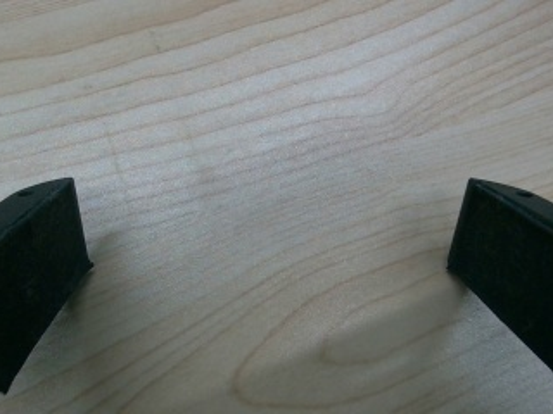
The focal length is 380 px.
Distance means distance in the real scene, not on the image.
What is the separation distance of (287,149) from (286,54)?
40 millimetres

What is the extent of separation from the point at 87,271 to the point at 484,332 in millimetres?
115

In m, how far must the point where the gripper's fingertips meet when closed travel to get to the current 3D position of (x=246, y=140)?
0.023

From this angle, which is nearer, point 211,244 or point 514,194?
point 514,194

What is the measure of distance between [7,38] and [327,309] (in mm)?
144

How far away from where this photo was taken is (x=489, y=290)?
8.6cm

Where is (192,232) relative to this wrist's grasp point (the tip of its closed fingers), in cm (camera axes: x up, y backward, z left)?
(-1.2, -0.2, 2.1)

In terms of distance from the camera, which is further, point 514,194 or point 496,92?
point 496,92

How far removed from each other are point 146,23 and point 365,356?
136mm

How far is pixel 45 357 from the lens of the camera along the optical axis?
0.092m

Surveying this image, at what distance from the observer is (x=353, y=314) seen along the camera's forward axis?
0.108 metres

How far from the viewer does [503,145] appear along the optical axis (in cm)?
13.1

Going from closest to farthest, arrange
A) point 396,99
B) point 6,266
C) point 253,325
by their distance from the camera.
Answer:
point 6,266, point 253,325, point 396,99

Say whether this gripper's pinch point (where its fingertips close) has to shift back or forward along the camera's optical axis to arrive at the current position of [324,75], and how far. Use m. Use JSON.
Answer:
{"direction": "forward", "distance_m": 0.028}

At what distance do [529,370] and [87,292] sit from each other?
0.411 ft

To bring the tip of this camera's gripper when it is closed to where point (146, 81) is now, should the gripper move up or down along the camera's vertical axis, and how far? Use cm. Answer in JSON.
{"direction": "up", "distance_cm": 3.9}

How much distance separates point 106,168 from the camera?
11.3cm

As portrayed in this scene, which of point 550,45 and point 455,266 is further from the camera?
point 550,45

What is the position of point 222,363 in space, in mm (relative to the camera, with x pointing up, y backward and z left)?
(-42, -100, 15)

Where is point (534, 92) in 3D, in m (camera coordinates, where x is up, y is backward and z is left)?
(0.041, -0.140, -0.091)

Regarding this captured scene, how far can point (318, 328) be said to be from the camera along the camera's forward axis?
106 millimetres

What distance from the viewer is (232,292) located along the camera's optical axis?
0.106m

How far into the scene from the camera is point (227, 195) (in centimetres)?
11.5

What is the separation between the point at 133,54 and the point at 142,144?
0.126 feet

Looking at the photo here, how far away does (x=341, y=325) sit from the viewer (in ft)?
0.351

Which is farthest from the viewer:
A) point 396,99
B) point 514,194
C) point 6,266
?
point 396,99

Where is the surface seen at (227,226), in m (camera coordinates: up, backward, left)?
(-0.006, -0.112, 0.015)
